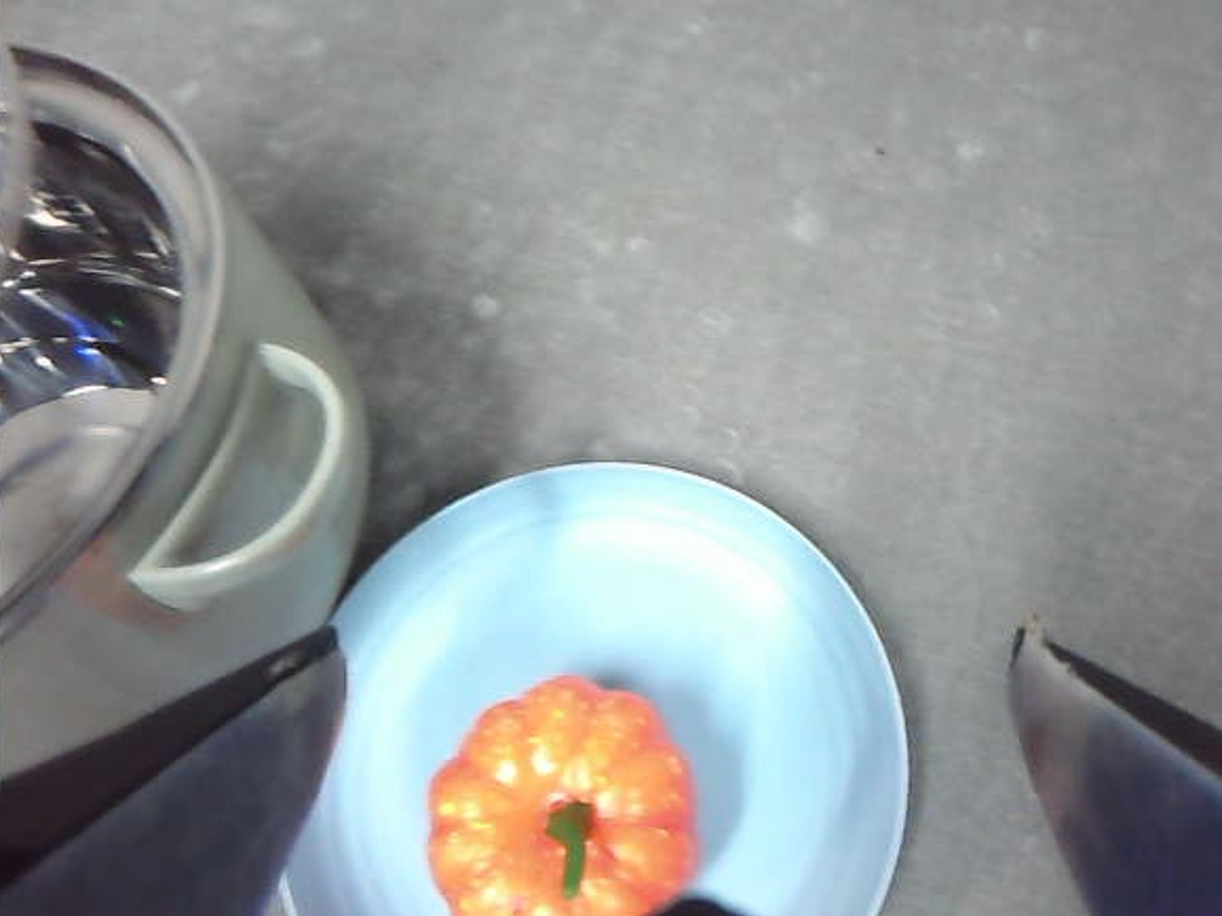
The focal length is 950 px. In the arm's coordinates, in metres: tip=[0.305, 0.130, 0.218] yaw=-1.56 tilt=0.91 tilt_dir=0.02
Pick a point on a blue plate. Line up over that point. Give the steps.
Blue plate: at (644, 579)
Going straight down, the gripper lands at: (683, 842)
Gap right in the picture ≈ -0.015 m
Gap up in the picture ≈ 0.097 m
Picture right, in the arm's axes = (cos(yaw), sin(yaw)) = (cos(-1.56), sin(-1.56)) = (0.011, -1.000)
Picture up, in the arm's axes = (-sin(yaw), cos(yaw)) = (1.000, 0.011)
Move = gap right * picture right + gap up * picture up = -0.015 * (0.011, -1.000) + 0.097 * (1.000, 0.011) = (0.097, 0.016) m
New position = tip + move = (0.305, 0.130) + (0.097, 0.016) = (0.402, 0.146) m
Distance to move = sqrt(0.097^2 + 0.016^2) = 0.098 m
Already lined up (within 0.02 m)? 0.098 >= 0.02, so no
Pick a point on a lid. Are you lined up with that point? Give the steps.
Lid: at (104, 288)
Going straight down, the gripper lands at: (683, 842)
Gap right in the picture ≈ -0.214 m
Gap up in the picture ≈ 0.190 m
Picture right, in the arm's axes = (cos(yaw), sin(yaw)) = (cos(-1.56), sin(-1.56)) = (0.011, -1.000)
Picture up, in the arm's axes = (-sin(yaw), cos(yaw)) = (1.000, 0.011)
Move = gap right * picture right + gap up * picture up = -0.214 * (0.011, -1.000) + 0.190 * (1.000, 0.011) = (0.188, 0.216) m
New position = tip + move = (0.305, 0.130) + (0.188, 0.216) = (0.493, 0.346) m
Distance to move = sqrt(0.188^2 + 0.216^2) = 0.286 m
Lined up (within 0.02 m)? 0.286 >= 0.02, so no
